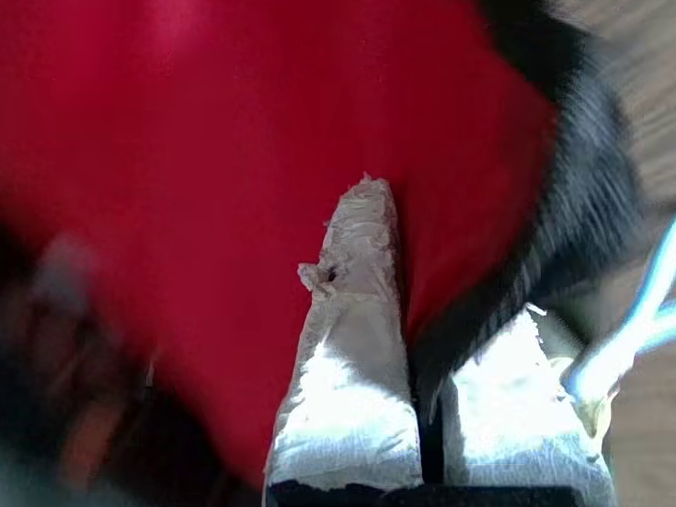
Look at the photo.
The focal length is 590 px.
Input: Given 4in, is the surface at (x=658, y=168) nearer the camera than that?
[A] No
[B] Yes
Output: A
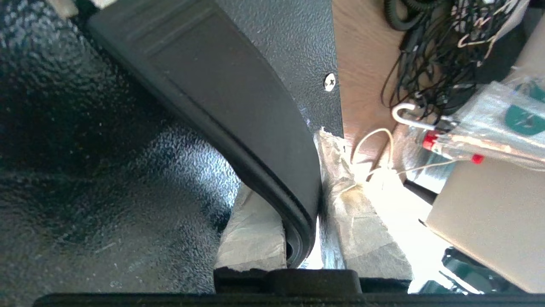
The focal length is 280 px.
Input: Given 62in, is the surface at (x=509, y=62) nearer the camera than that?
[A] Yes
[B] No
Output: A
